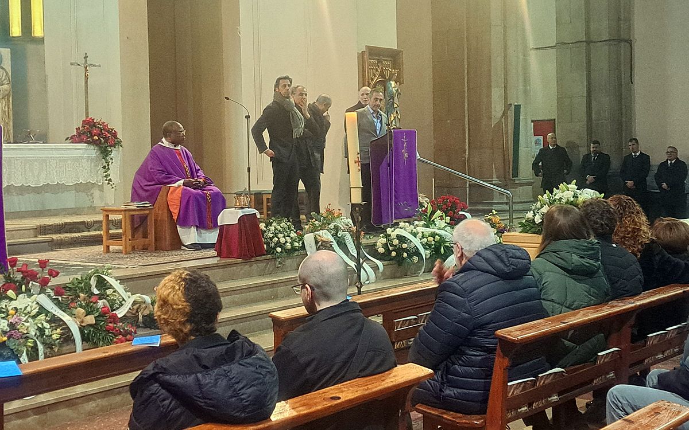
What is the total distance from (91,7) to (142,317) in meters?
6.25

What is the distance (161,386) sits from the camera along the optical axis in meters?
2.05

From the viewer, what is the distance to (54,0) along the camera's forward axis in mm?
9805

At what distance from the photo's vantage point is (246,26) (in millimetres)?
9727

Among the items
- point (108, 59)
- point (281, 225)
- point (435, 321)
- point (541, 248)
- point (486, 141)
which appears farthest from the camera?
point (486, 141)

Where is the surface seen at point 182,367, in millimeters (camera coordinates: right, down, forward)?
(-449, 423, 2074)

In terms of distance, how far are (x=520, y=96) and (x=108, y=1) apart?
668 cm

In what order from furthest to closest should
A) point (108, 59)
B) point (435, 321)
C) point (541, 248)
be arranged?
point (108, 59), point (541, 248), point (435, 321)

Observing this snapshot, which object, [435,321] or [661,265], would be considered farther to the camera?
[661,265]

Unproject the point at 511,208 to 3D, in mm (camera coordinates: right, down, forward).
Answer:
(2275, -90, 10188)

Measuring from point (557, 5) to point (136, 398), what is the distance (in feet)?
43.7

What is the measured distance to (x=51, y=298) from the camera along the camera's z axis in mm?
4656

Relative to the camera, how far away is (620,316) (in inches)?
148

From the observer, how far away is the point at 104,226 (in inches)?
291

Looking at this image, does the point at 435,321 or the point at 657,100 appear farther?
the point at 657,100

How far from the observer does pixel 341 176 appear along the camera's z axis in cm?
1023

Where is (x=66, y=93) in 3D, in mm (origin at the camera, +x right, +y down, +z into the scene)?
(-3661, -1601, 9852)

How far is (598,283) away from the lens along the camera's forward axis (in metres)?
3.76

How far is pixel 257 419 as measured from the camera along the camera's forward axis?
6.91 ft

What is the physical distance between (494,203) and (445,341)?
9.29m

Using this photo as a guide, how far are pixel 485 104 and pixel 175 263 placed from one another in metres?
7.46

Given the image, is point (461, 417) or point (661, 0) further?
point (661, 0)

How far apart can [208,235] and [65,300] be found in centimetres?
306
